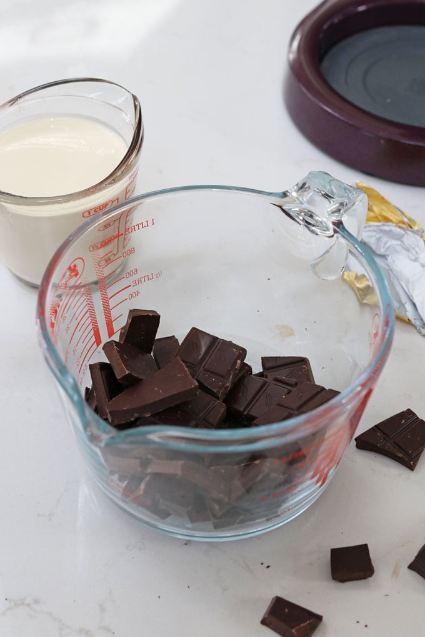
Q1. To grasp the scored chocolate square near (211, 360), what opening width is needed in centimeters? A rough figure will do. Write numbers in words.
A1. three centimetres

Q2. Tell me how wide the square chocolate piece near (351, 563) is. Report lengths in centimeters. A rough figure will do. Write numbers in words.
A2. two centimetres

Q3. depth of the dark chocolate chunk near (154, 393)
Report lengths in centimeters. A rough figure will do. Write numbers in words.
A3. fifty-one centimetres

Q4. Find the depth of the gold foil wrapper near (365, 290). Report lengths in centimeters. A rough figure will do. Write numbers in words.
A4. fifty-four centimetres

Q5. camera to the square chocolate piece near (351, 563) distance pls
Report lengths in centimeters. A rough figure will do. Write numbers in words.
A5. fifty-one centimetres

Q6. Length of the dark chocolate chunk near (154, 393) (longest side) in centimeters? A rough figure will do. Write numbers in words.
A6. four centimetres

